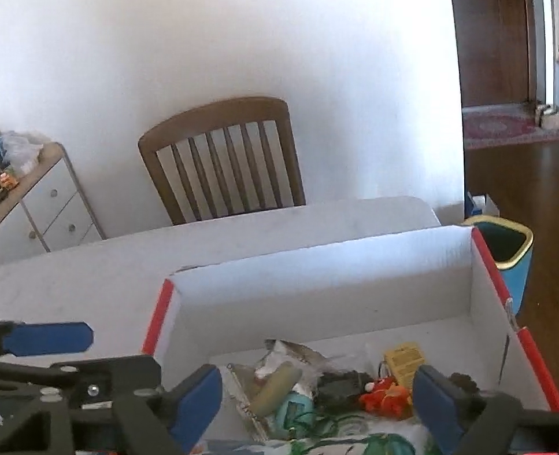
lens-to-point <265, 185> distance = 1.35m
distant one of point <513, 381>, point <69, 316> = point <69, 316>
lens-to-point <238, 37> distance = 1.17m
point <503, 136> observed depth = 2.37m
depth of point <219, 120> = 1.23m
